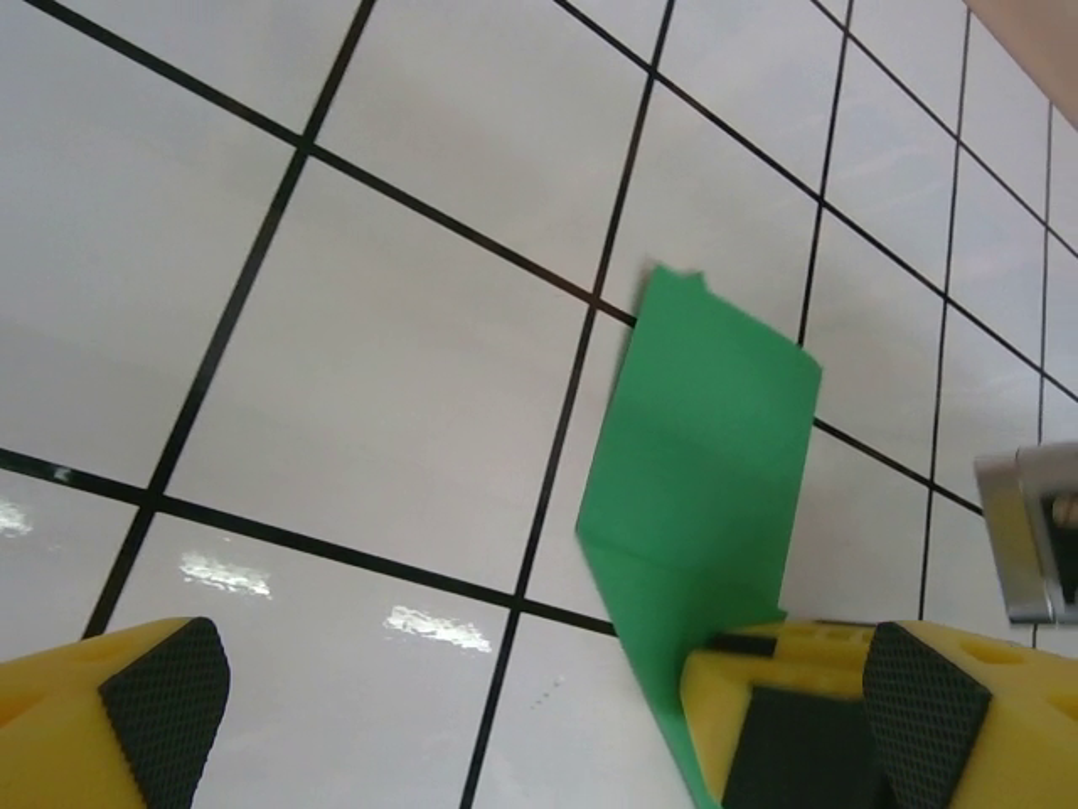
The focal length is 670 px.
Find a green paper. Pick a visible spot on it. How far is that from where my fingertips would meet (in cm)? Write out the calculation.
Where the fingertips would meet: at (546, 651), depth ≈ 9.4 cm
Green paper: at (698, 467), depth ≈ 23.6 cm
Forward = object depth − fingertip depth = 23.6 − 9.4 = 14.2 cm
Right of the fingertips ≈ 5.6 cm
Down from the fingertips ≈ -1.3 cm
Distance = √(forward² + right² + down²) = √(14.2² + 5.6² + (-1.3)²) = 15.3 cm
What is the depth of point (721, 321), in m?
0.25
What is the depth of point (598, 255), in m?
0.23
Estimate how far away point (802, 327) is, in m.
0.28
